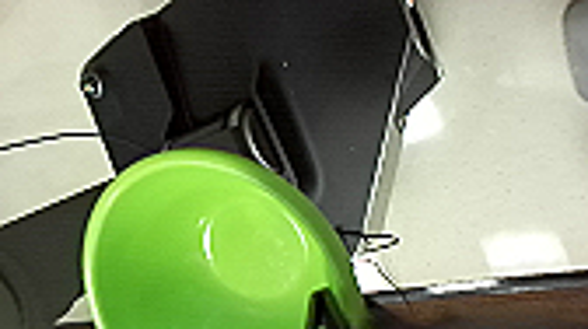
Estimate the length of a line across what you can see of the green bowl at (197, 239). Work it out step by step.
Real size ≈ 11.9 cm
Edge pixels: (85, 239), (337, 239)
Apparent size = 337 − 85 = 252 px
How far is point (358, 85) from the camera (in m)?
0.445
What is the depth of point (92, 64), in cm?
65.2
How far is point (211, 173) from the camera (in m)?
0.154
